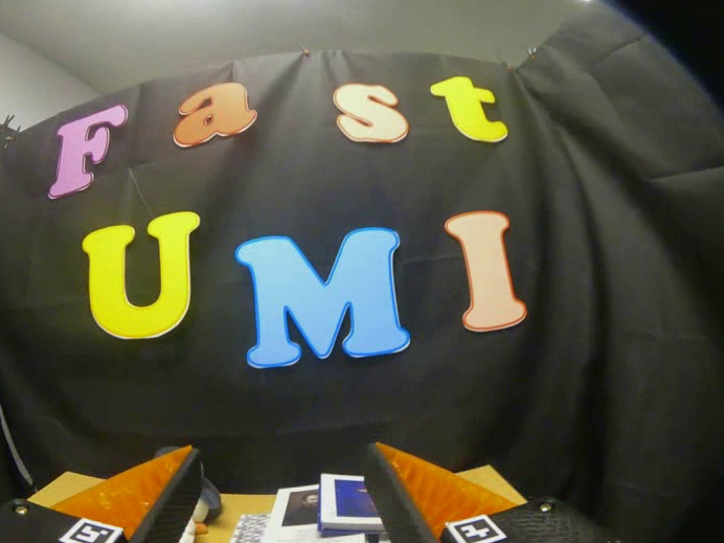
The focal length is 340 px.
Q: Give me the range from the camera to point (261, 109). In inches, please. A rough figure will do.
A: 32 in
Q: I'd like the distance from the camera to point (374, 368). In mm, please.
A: 698 mm
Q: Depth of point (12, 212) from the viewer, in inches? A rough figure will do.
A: 27 in
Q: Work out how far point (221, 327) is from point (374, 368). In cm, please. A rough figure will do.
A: 35 cm
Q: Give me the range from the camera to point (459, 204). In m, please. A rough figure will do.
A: 0.79 m
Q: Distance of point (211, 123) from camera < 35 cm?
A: no
